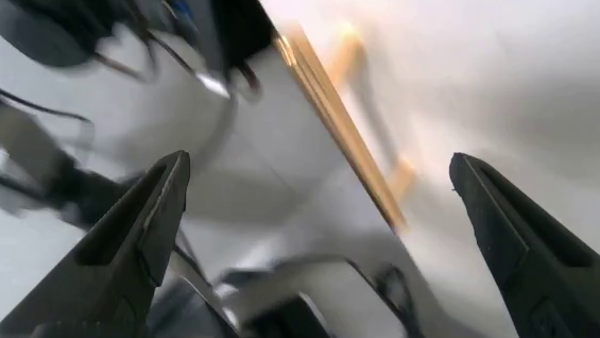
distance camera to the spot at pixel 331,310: 0.574 m
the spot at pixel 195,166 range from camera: 0.743 m
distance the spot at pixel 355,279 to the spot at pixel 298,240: 0.341 m
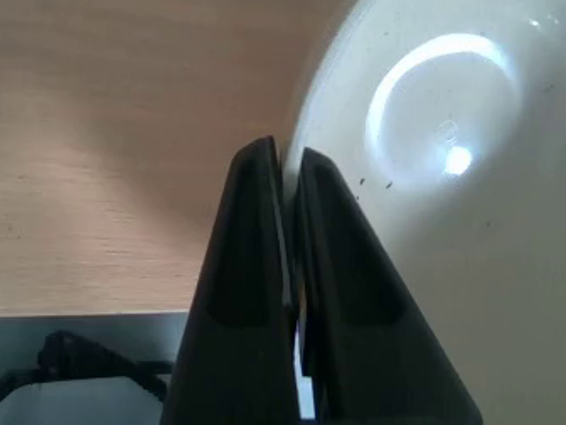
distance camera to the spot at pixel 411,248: 0.162 m
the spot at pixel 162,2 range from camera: 0.171 m
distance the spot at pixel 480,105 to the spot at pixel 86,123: 0.115 m
